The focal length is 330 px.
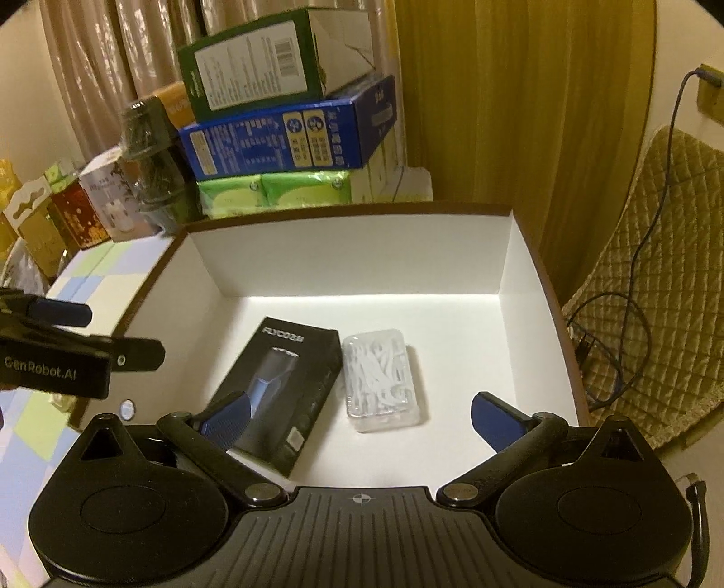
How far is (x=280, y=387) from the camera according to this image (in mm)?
262

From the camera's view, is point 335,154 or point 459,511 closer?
point 459,511

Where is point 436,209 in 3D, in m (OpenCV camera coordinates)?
(0.068, -0.092, 0.287)

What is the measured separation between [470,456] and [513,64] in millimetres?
578

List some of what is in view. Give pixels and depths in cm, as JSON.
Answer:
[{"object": "black carton", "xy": [283, 385], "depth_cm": 26.3}]

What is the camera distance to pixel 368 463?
25.5 cm

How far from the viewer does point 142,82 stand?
3.509 feet

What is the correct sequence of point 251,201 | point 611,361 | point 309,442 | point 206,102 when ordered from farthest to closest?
point 611,361 > point 251,201 > point 206,102 > point 309,442

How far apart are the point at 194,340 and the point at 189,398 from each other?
0.07 meters

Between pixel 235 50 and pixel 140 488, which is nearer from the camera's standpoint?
pixel 140 488

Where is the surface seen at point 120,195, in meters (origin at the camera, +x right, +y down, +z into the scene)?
(-0.450, -0.220, 0.490)

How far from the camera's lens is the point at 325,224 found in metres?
0.31

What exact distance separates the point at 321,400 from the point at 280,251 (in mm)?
159

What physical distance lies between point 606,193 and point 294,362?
70.6 centimetres

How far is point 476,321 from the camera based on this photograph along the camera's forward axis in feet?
1.10

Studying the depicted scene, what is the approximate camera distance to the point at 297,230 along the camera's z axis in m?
0.32

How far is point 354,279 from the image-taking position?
0.36 meters

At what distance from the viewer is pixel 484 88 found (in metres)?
0.45
